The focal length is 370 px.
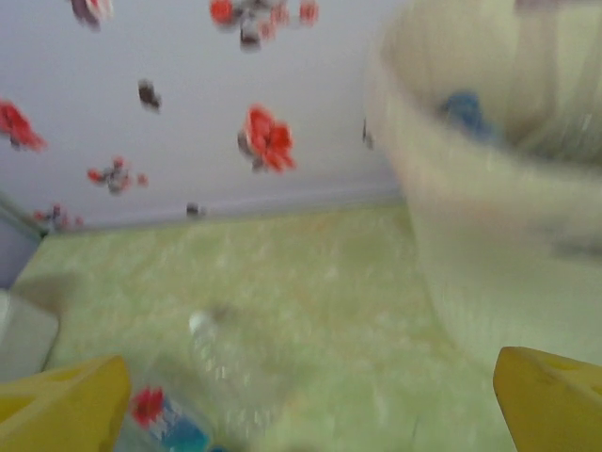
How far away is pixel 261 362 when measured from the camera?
44.9 centimetres

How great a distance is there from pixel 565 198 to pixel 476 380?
0.947 feet

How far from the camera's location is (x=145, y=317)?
54.9 centimetres

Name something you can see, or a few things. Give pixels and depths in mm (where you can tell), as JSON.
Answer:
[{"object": "bin", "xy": [499, 207], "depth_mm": 165}, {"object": "clear bottle", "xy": [226, 367]}]

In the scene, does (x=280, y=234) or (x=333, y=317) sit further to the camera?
(x=280, y=234)

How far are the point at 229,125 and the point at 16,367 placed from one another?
0.451m

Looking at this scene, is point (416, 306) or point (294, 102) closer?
point (416, 306)

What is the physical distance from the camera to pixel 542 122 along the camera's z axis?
367mm

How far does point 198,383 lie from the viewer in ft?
1.495

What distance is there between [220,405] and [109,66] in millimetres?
454

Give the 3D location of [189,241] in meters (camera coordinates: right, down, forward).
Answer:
(-0.195, 0.025, 0.624)

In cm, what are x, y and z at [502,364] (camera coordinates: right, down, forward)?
(4.9, 3.4, 9.0)

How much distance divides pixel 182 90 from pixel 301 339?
36.3cm

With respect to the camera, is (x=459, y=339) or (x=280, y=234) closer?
(x=459, y=339)

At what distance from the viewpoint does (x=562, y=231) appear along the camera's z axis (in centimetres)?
15.5

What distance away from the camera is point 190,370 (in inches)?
18.56

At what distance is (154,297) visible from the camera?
1.866 feet

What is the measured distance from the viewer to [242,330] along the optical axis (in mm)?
486
